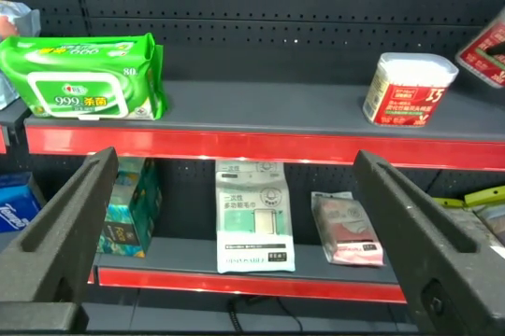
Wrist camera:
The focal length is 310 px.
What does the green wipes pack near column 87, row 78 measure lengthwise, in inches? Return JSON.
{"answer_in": 7.3}
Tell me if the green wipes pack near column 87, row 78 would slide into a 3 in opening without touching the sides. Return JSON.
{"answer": false}
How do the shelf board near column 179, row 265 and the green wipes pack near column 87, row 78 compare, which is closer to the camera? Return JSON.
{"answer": "green wipes pack"}
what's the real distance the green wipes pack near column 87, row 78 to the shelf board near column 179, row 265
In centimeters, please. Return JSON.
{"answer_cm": 47.9}
